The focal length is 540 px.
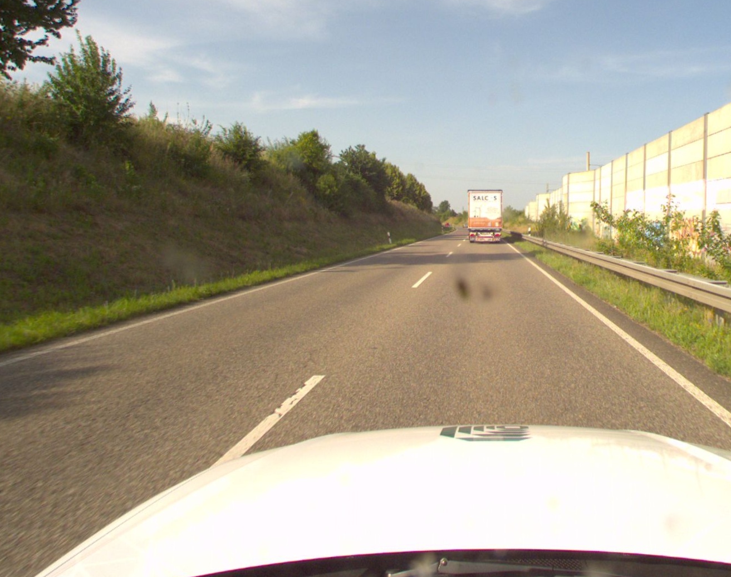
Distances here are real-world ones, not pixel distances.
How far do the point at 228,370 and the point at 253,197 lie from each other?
26.0 m

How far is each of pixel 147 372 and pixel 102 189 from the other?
14.0 m

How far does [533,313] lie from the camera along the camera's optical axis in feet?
29.2

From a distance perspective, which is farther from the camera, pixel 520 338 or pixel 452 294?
pixel 452 294

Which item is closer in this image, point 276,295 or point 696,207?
point 276,295

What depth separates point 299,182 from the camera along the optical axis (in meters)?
43.4

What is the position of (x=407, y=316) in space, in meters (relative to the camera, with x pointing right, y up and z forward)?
(0.76, -0.44, 9.07)

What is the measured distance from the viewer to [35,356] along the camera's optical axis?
7.40 meters

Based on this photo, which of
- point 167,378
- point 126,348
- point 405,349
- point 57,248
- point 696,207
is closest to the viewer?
point 167,378

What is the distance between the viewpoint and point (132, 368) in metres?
6.58

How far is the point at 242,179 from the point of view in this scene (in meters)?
31.8

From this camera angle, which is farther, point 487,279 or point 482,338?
point 487,279

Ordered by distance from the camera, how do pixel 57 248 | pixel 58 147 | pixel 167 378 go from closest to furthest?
pixel 167 378 < pixel 57 248 < pixel 58 147

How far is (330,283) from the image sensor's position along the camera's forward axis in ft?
48.0

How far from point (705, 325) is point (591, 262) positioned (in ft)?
25.6

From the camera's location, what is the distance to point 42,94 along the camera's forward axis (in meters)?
22.0

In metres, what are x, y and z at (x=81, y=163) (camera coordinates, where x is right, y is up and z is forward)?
(-9.28, 4.33, 20.30)

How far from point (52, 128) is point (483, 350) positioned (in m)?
18.6

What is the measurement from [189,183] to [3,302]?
15.6 metres

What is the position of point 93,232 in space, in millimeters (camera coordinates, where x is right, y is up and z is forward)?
(-6981, 1597, 16181)

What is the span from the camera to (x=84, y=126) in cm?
2132

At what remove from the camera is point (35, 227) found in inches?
574

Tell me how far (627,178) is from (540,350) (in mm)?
34272
